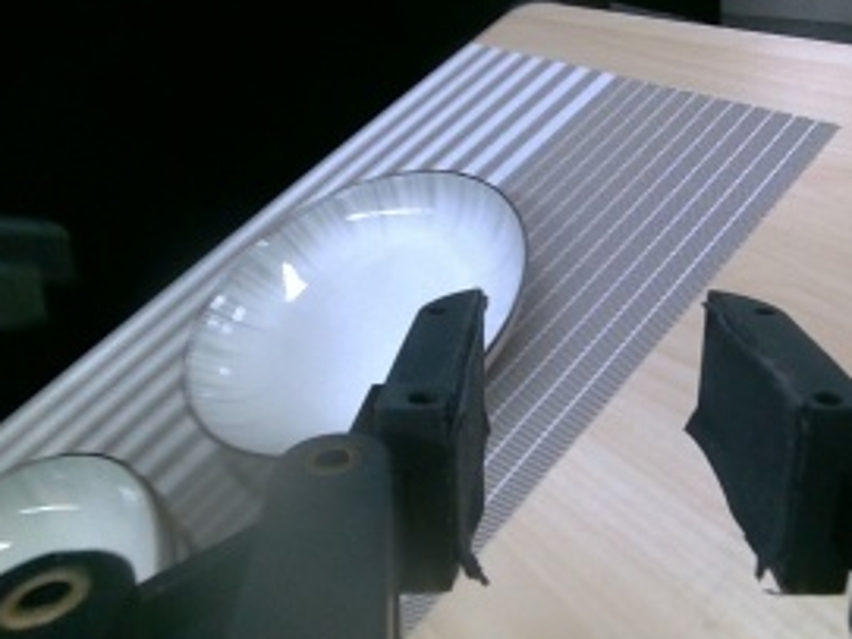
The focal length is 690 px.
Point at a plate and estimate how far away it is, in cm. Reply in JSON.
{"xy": [410, 237], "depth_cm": 39.6}
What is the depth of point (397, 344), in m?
0.346
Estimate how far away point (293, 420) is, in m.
0.330
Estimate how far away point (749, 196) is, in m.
0.338
